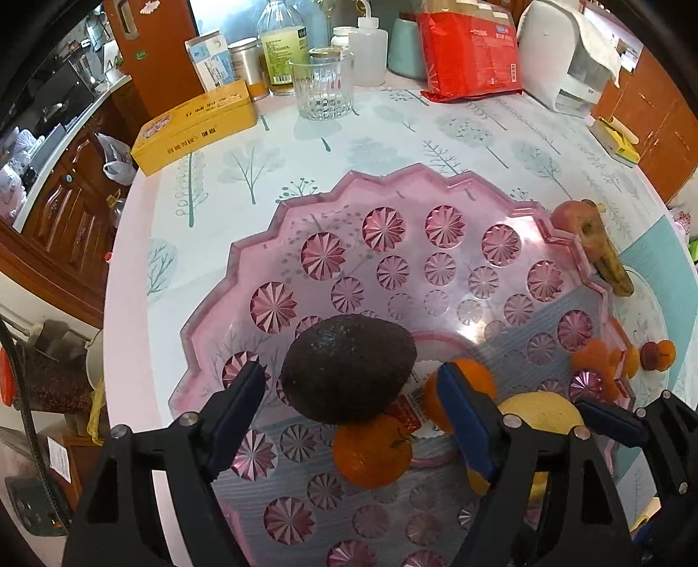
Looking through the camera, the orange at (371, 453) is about 12 cm away.
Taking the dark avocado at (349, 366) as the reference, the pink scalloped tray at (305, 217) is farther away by 3 cm.
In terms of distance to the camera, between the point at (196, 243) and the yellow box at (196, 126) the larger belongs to the yellow box at (196, 126).
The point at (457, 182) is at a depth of 16 cm.
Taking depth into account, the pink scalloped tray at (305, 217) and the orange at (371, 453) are 13 cm apart.
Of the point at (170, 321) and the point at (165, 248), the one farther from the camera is the point at (165, 248).
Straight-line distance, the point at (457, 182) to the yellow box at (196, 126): 32 cm.
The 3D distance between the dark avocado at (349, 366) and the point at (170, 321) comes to 17 cm.
